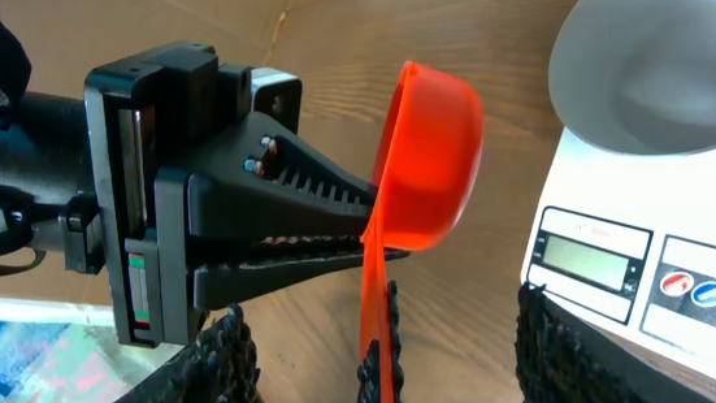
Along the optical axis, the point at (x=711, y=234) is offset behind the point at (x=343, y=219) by 66 millimetres.
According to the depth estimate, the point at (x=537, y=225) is 285 millimetres from the camera.
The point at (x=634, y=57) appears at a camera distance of 237 millimetres.
